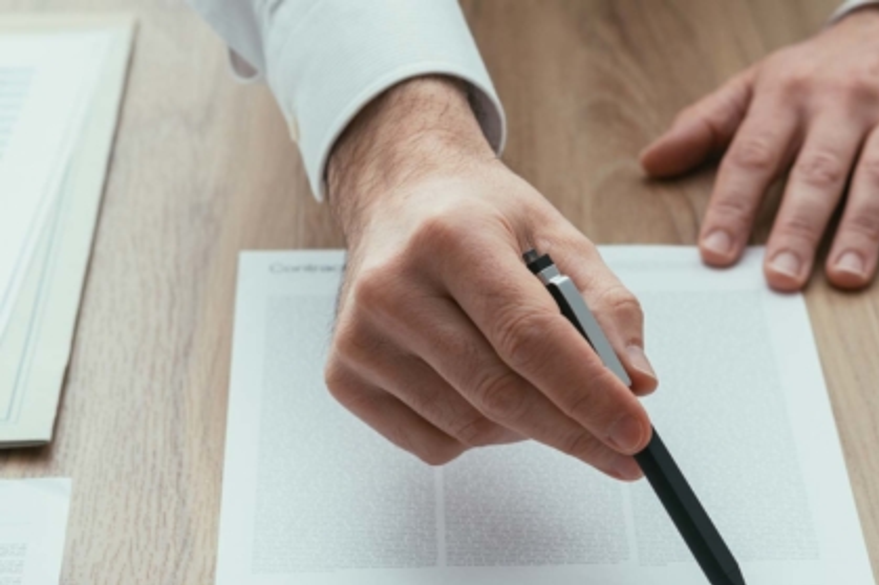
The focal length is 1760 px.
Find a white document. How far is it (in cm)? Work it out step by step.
Location: (540, 531)
Edges: (225, 537), (854, 525)
Size in the image = √((854 - 225)² + (537 - 525)²) = 629 px
Actual size ≈ 20.7 cm
Depth = focal length · actual size / size in the image = 1760 · 20.7 / 629 = 57.9 cm
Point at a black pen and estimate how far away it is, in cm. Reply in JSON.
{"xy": [657, 460], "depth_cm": 54.7}
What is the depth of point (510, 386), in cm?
53.9
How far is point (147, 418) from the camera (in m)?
0.608
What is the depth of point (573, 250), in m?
0.561
